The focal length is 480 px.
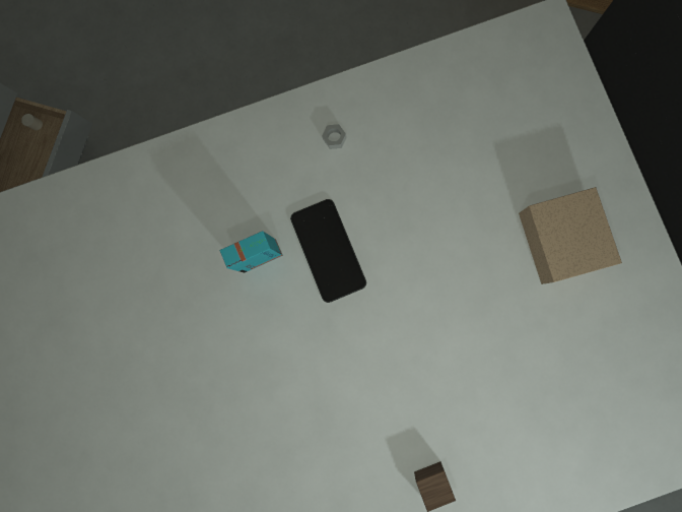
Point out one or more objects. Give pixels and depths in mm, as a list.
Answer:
- phone (328,251): 716 mm
- box (251,252): 651 mm
- nut (332,130): 736 mm
- cube (433,487): 633 mm

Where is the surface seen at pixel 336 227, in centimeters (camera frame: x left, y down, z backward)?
(0.6, -4.4, -71.9)

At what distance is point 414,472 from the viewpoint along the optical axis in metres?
0.671

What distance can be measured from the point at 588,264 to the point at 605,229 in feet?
0.183

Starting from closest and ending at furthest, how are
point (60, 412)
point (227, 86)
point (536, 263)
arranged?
point (536, 263) < point (60, 412) < point (227, 86)

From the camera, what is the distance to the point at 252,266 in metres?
0.711

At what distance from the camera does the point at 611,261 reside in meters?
0.632

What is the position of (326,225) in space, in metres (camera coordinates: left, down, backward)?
(0.021, -0.047, -0.721)

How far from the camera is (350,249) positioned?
713mm

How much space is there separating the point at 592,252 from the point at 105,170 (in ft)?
2.427

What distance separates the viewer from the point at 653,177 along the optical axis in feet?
2.921

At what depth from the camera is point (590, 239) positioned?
2.093ft

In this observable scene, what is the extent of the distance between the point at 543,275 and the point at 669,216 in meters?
0.416

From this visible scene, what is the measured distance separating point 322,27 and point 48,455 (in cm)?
135.7

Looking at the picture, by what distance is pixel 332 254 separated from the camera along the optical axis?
715mm

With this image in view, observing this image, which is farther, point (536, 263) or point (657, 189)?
point (657, 189)

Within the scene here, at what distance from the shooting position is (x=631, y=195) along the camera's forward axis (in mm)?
692
